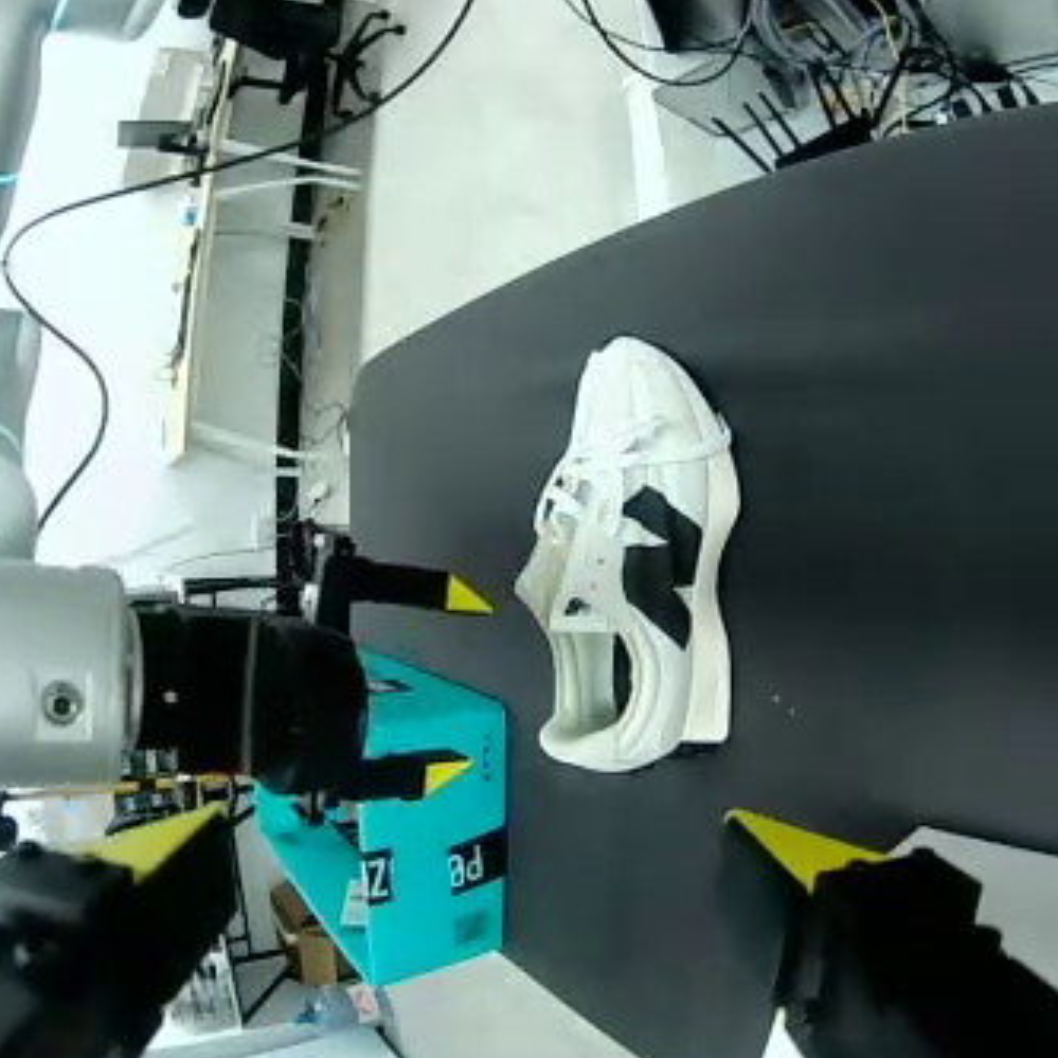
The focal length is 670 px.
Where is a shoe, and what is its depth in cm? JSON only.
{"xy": [640, 589], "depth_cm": 39.3}
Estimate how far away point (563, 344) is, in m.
0.54
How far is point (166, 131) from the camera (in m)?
2.42
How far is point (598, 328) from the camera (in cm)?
50.8
